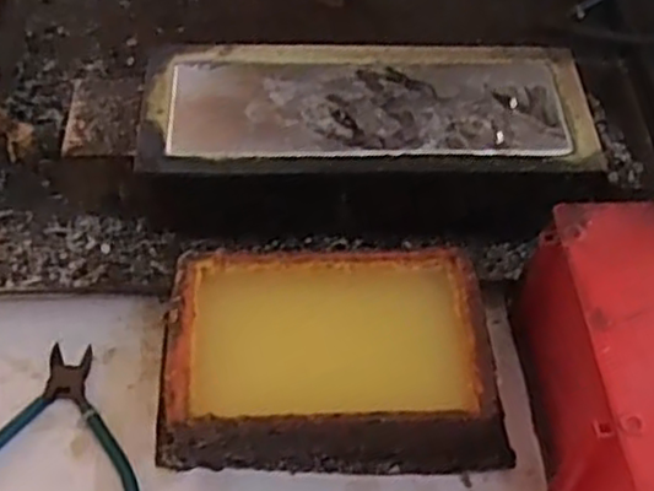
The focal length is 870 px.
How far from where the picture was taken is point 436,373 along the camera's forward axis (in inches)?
23.48

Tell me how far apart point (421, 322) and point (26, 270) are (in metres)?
0.30

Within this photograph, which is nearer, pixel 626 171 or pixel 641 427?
pixel 641 427

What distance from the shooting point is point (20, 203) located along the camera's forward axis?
0.70 meters

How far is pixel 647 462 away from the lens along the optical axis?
17.87 inches

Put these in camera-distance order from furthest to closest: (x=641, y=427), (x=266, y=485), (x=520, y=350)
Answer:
(x=520, y=350) > (x=266, y=485) > (x=641, y=427)

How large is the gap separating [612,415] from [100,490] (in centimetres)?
31.6

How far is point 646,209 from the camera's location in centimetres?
56.9

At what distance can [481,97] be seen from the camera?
0.67m

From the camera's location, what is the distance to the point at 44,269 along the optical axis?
2.167 ft

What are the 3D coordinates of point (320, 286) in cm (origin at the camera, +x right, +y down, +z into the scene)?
(-0.4, 2.8, 60.1)

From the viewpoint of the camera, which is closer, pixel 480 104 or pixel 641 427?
pixel 641 427

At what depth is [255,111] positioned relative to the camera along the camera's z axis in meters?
0.66

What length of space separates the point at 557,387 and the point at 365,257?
0.15m

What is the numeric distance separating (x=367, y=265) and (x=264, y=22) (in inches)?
14.01

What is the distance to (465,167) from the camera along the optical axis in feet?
2.07

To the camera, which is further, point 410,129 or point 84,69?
point 84,69

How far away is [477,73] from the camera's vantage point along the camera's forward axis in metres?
0.69

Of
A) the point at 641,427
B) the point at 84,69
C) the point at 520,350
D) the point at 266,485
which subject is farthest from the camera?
the point at 84,69

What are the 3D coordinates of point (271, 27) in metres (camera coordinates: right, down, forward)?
(-0.053, -0.210, 0.846)

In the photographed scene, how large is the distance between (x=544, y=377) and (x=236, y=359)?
0.21 meters

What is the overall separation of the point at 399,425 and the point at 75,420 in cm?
21.7

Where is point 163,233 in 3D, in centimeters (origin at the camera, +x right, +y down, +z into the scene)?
(-12.6, -0.9, 68.1)
